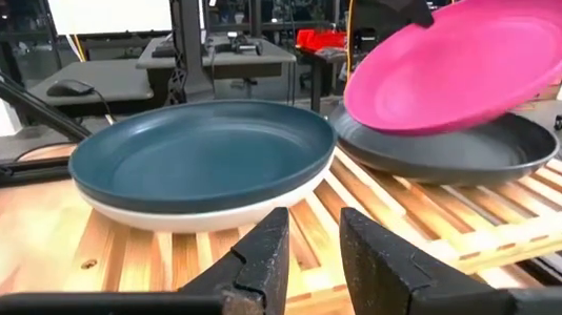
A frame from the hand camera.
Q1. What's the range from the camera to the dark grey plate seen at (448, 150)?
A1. 1.0 feet or so.

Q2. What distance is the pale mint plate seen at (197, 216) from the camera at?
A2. It's roughly 0.6 feet from the lens.

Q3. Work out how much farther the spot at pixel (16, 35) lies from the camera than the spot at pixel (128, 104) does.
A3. Around 6.4 feet deeper.

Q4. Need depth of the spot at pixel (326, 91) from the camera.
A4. Estimated at 11.2 feet.

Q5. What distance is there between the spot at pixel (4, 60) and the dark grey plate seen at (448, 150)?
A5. My estimate is 12.1 feet.

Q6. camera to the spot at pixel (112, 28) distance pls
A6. 9.2 feet or so.

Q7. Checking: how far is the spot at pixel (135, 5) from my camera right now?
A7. The camera is 9.1 feet from the spot at pixel (135, 5).

